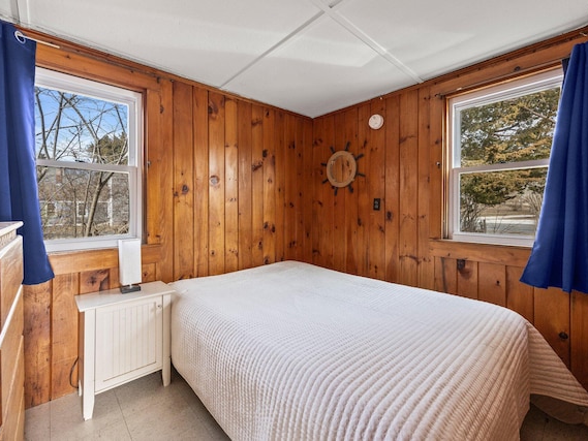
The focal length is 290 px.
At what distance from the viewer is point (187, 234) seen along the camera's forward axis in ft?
7.53

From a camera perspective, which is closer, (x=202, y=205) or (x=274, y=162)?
(x=202, y=205)

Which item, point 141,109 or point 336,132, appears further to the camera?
point 336,132

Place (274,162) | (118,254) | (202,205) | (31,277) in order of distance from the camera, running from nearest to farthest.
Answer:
(31,277) < (118,254) < (202,205) < (274,162)

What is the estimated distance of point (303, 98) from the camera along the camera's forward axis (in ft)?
8.69

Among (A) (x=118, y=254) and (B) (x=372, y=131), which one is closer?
(A) (x=118, y=254)

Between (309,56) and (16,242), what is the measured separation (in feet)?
6.11

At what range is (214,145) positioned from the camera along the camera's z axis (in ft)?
8.03

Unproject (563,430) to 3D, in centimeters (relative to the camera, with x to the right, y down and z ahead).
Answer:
(143, 112, 156)

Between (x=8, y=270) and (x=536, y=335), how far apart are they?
7.53 ft

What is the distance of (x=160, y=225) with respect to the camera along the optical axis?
214 centimetres

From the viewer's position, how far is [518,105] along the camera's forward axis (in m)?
1.98

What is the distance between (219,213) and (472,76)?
2.19 metres

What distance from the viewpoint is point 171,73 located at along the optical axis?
84.2 inches

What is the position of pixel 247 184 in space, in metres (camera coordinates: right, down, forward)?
(-0.44, -0.34, 2.70)

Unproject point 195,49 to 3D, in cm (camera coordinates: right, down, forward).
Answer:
(-63, -110, 181)

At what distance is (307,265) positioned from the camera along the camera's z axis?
8.94 ft

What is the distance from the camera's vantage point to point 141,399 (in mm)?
1748

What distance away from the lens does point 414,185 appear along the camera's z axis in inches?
93.7

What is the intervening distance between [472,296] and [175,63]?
2.70 m

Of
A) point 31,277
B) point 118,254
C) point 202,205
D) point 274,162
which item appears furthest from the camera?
point 274,162

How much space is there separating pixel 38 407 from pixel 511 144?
3.44m

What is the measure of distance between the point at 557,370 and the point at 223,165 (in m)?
2.54
